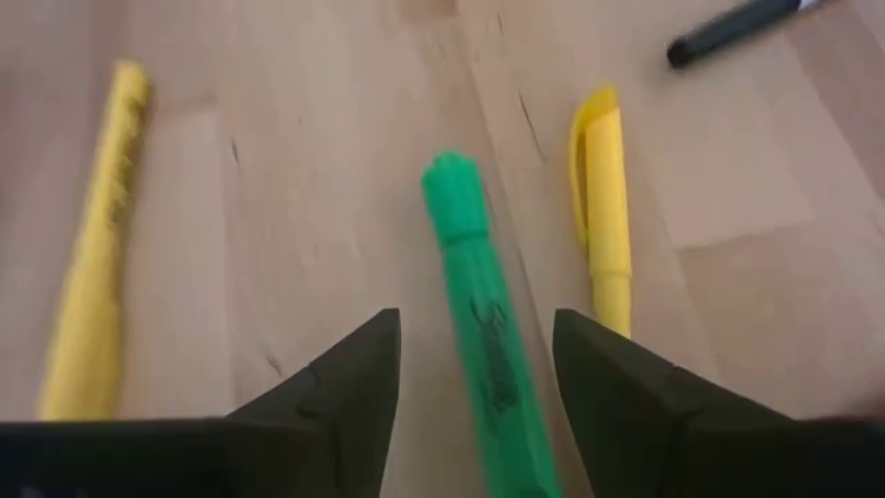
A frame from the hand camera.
Which side of the yellow marker near (x=606, y=208) is the green marker near (x=470, y=289) on, right or left? Answer in JSON.
Answer:
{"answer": "left"}
Sliding the yellow marker near (x=606, y=208) straight sideways out of the frame, which way is the longer trip, left or right? Answer in JSON.
Answer:
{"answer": "left"}
